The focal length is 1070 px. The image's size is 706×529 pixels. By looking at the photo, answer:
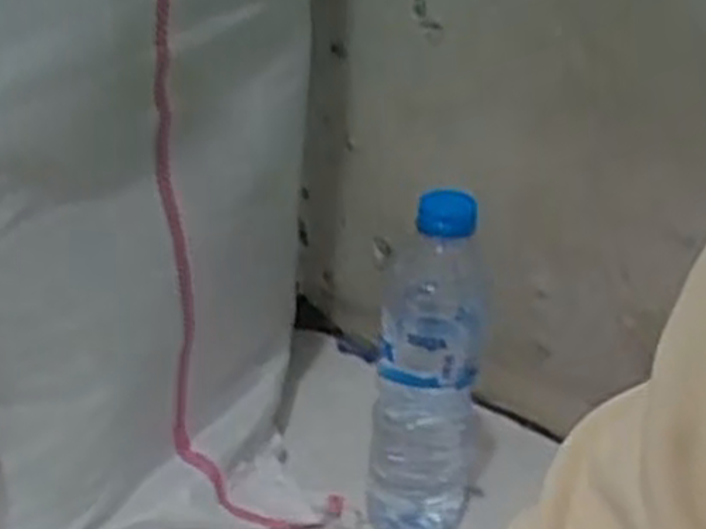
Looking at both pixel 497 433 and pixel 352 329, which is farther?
pixel 352 329

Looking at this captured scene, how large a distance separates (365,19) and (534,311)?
0.254 metres

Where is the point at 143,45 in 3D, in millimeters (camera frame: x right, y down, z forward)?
(-112, -117, 571)

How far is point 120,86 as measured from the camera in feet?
1.869

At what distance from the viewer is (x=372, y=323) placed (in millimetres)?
908

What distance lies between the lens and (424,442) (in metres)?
0.674

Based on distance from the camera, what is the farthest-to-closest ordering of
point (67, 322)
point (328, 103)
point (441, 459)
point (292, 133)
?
point (328, 103) → point (292, 133) → point (441, 459) → point (67, 322)

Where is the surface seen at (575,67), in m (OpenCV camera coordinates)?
(0.133, -0.120, 0.702)

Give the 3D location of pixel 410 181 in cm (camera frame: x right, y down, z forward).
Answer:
(4.4, -6.6, 88.6)

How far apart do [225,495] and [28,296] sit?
205mm

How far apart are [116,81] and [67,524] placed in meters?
0.279

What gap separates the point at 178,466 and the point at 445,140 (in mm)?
342

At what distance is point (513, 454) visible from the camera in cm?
80.9

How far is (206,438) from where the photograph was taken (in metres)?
0.728

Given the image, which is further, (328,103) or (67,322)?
(328,103)

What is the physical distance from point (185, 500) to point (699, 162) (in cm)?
37.0

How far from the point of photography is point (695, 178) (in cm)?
67.5

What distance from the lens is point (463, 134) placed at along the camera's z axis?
0.867 metres

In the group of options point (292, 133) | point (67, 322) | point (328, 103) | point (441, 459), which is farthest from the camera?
point (328, 103)

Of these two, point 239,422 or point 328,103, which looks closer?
point 239,422

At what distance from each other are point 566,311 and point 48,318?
37.2 cm

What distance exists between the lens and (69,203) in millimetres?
569

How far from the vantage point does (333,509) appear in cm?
74.1
